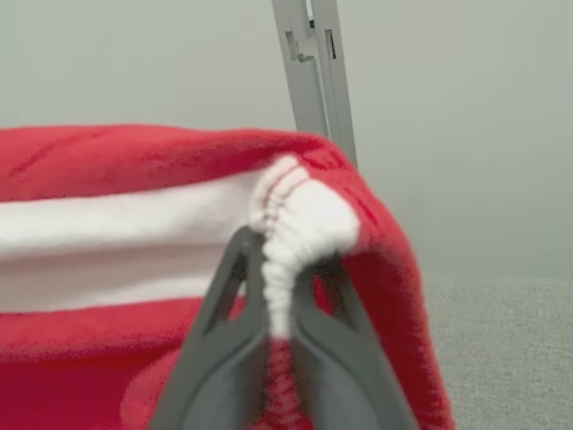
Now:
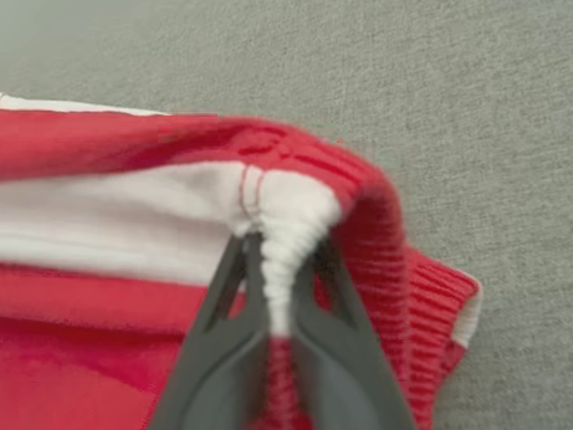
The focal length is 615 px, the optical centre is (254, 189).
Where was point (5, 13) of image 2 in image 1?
hidden
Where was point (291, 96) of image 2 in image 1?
out of view
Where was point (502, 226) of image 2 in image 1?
out of view
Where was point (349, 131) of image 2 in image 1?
out of view
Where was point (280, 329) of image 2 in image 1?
on the gripper
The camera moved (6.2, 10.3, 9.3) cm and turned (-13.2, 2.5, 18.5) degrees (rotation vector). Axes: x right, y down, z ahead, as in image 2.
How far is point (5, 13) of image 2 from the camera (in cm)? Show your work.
Match in image 1: hidden, so can't triangulate
Estimated depth ≈ 84.2 cm
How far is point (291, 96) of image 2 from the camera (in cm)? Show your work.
Match in image 1: out of view, so can't triangulate
Estimated depth ≈ 24.9 cm
